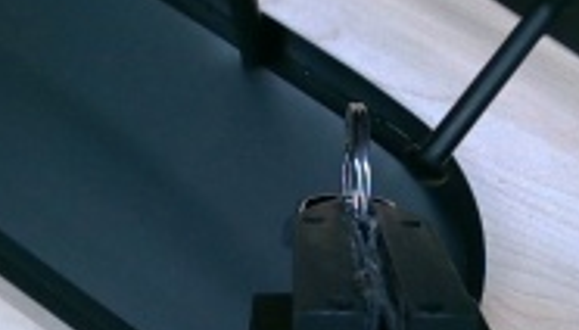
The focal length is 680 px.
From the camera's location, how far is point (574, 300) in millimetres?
295

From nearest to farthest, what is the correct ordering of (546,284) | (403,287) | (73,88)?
(403,287) → (546,284) → (73,88)

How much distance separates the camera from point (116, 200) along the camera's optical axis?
1.018ft

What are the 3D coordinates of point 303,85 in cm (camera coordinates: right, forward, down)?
(0.7, 31.7, -3.6)

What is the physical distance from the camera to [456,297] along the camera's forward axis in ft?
0.27

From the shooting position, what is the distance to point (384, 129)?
1.002 feet

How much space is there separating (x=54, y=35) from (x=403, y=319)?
0.29 m

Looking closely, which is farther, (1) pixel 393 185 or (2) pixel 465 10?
(2) pixel 465 10

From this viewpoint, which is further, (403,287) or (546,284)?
(546,284)

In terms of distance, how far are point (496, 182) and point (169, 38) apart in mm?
166

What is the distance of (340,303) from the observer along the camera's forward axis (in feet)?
0.26

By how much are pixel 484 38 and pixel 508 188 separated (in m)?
0.07

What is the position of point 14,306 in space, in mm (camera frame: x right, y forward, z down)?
(-125, 303, 64)

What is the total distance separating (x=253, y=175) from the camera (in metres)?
0.31

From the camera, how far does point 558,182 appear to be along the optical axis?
0.31m

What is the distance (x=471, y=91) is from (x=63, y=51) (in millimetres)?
255

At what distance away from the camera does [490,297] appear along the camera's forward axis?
29.7 cm

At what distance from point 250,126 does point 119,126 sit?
61 millimetres

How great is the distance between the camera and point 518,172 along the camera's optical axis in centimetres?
31.0

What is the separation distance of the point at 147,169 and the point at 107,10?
80 millimetres

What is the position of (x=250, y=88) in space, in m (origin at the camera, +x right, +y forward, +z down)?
(-0.018, 0.320, -0.035)

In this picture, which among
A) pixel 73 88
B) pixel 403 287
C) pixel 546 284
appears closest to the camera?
pixel 403 287
